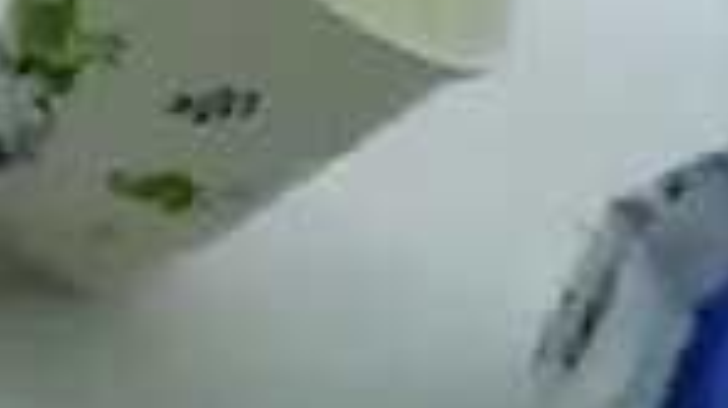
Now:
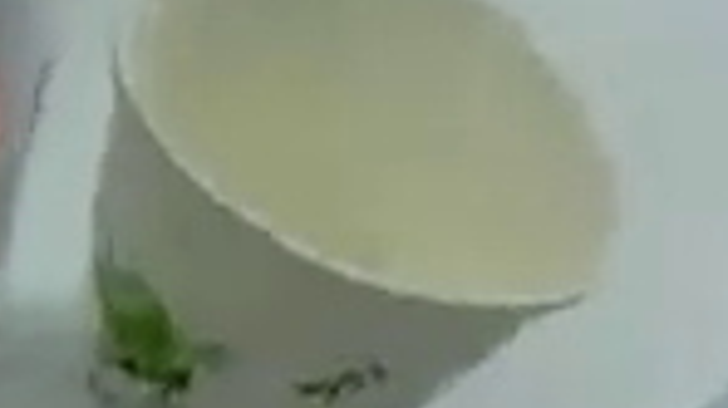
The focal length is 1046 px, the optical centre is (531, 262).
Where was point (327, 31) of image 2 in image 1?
out of view
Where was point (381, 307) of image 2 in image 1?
[288, 9]
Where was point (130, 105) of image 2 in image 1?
out of view
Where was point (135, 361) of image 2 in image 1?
[30, 58]
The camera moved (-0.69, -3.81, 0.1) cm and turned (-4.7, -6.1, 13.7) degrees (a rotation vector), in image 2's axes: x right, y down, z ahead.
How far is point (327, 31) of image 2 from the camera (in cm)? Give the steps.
Match in image 1: out of view, so can't triangulate
Depth ≈ 15.8 cm
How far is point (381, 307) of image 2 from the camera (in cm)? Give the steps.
Match in image 1: (288, 9)
Lens distortion: too large to triangulate
Depth ≈ 12.0 cm
